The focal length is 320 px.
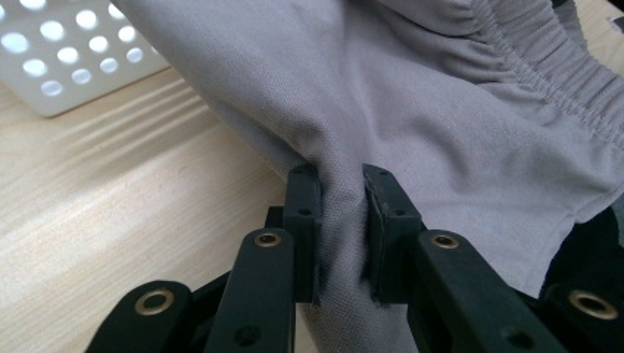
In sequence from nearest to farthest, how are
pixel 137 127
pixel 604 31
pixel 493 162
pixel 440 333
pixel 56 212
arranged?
pixel 440 333, pixel 493 162, pixel 56 212, pixel 137 127, pixel 604 31

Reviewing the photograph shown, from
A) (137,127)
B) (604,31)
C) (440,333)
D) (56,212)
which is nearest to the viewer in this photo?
(440,333)

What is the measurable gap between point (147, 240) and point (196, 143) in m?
0.063

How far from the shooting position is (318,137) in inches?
3.61

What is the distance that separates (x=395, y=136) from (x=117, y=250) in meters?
0.148

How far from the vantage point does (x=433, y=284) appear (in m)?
0.063

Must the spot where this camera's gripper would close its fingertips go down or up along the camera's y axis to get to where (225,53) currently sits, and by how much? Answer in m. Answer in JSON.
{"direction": "up", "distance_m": 0.042}

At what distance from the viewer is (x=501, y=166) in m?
0.141

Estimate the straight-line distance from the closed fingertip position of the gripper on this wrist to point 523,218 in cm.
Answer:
8.5

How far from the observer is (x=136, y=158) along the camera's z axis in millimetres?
183

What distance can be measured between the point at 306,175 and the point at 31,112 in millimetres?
187

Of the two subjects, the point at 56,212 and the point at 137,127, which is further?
the point at 137,127

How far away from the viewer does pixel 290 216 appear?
0.246ft

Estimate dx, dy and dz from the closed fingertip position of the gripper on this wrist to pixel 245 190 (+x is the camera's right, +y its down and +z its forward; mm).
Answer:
(-49, 2, 76)

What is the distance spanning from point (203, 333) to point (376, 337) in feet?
0.143

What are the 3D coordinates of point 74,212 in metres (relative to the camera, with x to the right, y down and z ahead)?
(-0.123, 0.019, 0.164)

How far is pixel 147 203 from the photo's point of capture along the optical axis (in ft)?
0.571

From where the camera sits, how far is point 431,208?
125 mm

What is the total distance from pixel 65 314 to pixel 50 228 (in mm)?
43

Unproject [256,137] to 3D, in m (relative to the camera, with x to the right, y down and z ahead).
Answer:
(-0.018, -0.013, 0.107)

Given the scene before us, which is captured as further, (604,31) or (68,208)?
(604,31)

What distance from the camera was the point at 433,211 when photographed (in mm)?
124

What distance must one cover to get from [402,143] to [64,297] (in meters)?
0.171

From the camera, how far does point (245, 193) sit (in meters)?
0.188

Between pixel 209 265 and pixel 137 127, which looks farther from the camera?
pixel 137 127

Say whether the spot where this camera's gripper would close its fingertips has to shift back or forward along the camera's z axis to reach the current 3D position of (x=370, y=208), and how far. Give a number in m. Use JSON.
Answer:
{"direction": "back", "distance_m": 0.022}

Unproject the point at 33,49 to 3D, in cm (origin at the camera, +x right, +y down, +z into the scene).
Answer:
(-16.3, -7.4, 18.6)
